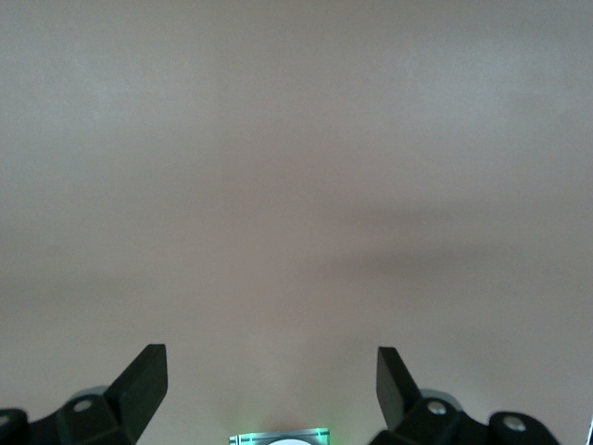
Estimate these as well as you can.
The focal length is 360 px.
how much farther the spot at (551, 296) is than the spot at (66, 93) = 15 centimetres.
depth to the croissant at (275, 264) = Not in view.
